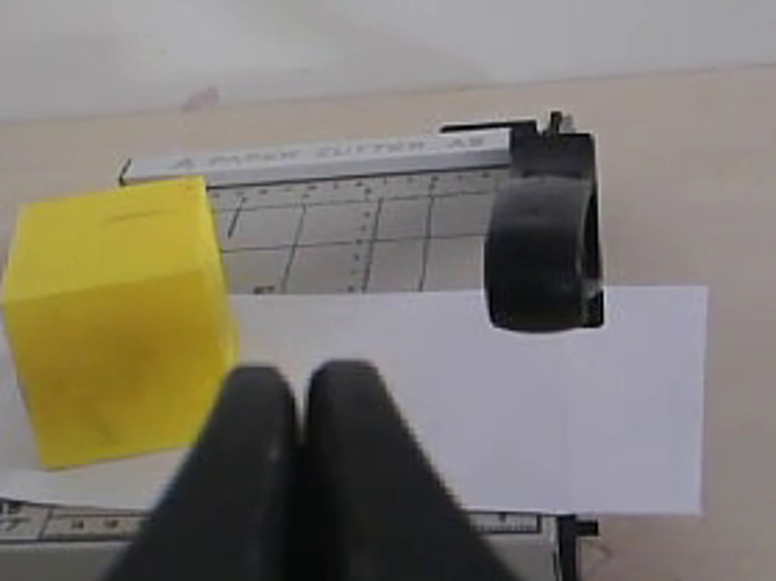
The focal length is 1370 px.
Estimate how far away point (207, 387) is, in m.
0.41
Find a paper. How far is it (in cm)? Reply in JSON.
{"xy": [549, 423], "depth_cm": 39.1}
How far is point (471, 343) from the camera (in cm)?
43.3
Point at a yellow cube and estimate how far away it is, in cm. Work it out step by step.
Position in the image: (118, 307)
Opposite edges: (96, 194), (141, 451)
Span in pixels = sqrt((141 - 96)^2 + (451 - 194)^2) = 261 px
Real span ≈ 8.1 cm
Depth = focal length * real span / span in pixels = 1370 * 8.1 / 261 = 42.5 cm
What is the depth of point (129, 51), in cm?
72.6
